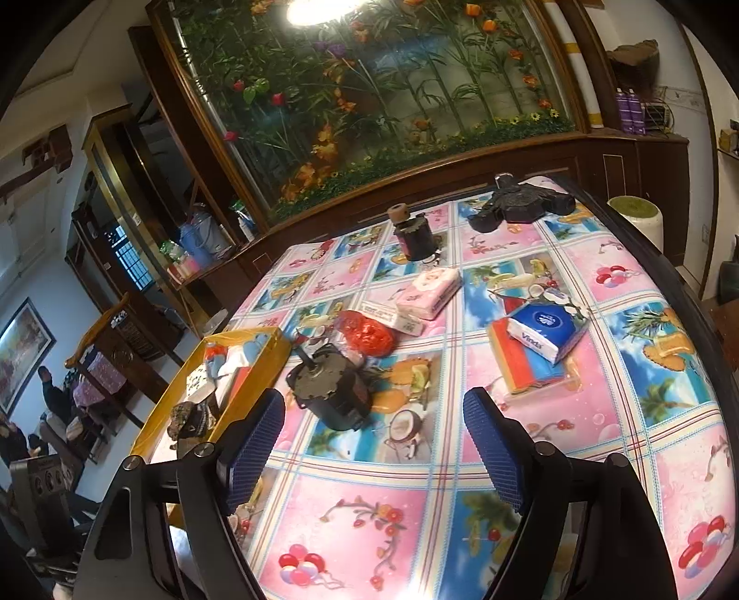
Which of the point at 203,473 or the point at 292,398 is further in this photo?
the point at 292,398

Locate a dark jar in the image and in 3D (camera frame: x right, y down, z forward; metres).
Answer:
(416,236), at (0.068, -0.133, 0.446)

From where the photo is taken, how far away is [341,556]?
167 mm

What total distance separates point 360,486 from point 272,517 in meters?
0.098

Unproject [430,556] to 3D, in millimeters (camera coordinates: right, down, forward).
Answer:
(39, 165, 146)

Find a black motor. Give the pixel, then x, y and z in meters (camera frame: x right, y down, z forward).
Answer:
(333, 393), at (-0.036, 0.065, 0.245)

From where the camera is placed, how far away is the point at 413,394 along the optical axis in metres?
0.272

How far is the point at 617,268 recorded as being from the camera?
0.256m

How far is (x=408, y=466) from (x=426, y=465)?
0.015 m

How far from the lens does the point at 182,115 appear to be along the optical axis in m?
1.162

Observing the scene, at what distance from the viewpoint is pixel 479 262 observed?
0.395m

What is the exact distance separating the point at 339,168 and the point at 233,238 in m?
0.820

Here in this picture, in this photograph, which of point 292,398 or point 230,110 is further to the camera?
point 230,110

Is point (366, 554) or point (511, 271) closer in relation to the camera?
point (366, 554)

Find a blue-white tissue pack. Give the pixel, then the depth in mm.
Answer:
(545, 333), 210 mm

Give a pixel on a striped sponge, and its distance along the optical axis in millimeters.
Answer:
(522, 369), 227 millimeters

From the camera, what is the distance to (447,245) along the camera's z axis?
47.3 cm

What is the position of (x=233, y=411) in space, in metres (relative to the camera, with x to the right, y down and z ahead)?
(-0.172, 0.114, 0.311)

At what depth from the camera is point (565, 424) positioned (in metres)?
0.176

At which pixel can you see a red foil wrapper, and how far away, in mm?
(370,337), 315 mm

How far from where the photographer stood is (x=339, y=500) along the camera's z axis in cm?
21.0

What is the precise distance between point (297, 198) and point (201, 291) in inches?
45.65

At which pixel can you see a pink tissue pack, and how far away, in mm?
[430,291], 344 mm
